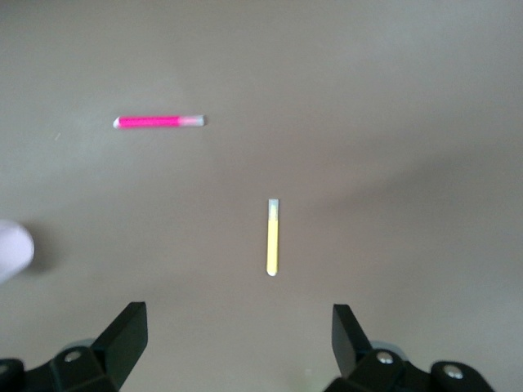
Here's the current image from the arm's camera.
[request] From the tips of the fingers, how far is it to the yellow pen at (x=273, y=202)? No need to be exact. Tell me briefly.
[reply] Looks like 35 centimetres.
